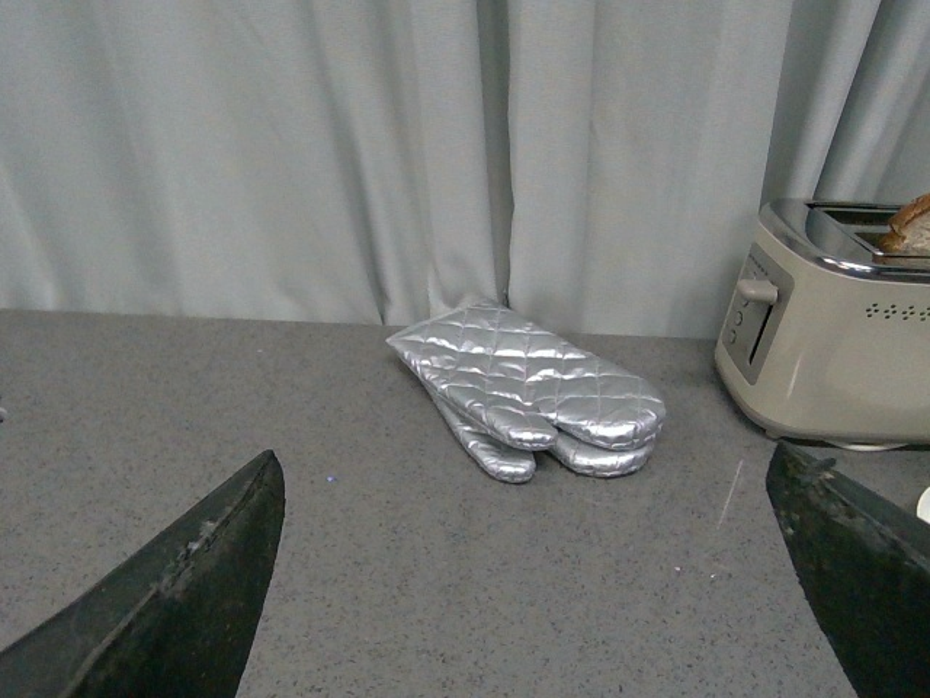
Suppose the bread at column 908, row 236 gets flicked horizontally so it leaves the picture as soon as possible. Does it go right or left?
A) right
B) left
A
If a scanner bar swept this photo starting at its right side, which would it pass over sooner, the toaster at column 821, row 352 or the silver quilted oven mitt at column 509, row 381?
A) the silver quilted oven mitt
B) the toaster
B
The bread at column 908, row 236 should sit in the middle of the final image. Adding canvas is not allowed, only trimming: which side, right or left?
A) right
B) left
B
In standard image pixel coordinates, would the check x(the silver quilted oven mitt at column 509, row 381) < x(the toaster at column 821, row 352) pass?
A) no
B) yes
B
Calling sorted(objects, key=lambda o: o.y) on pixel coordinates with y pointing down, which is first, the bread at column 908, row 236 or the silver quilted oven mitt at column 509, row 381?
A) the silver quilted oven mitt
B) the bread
B
